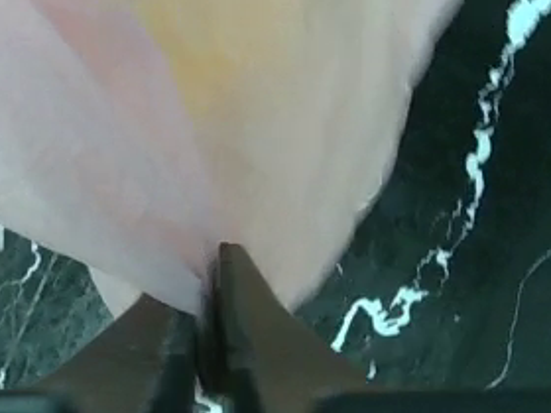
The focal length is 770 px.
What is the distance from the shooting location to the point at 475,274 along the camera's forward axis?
0.994 ft

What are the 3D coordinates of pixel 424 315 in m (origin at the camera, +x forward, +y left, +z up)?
(0.302, -0.056, -0.041)

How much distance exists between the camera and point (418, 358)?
0.994ft

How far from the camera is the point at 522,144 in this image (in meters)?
0.301

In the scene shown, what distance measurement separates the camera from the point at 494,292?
304 millimetres

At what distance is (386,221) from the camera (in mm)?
298

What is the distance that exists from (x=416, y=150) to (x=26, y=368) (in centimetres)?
23.0

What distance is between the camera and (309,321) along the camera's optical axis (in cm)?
10.3

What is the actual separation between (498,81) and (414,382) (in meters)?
0.235

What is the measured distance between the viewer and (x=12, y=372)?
0.085m

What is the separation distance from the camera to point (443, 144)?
0.298 m

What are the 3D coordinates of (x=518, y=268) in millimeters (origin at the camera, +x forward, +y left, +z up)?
(305, -93, -23)

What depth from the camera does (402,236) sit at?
0.299 meters

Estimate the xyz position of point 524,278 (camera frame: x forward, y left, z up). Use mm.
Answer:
(305, -95, -27)
